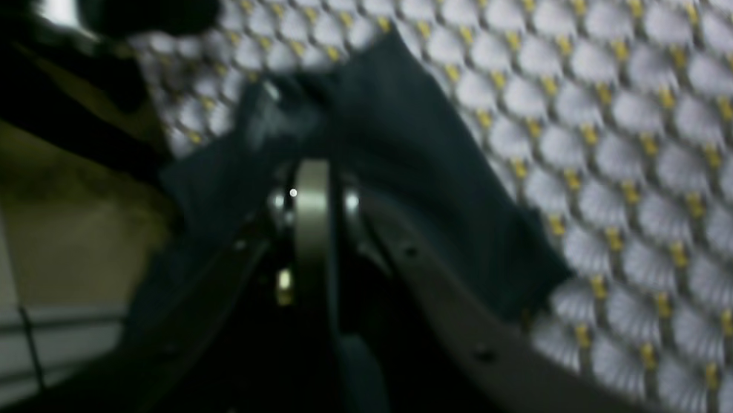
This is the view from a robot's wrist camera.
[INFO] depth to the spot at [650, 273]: 22 cm
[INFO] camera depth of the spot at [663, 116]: 23 cm
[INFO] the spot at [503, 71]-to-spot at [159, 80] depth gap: 5 cm
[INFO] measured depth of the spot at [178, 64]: 30 cm
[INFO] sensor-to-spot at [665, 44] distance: 24 cm
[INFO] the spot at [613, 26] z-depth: 24 cm
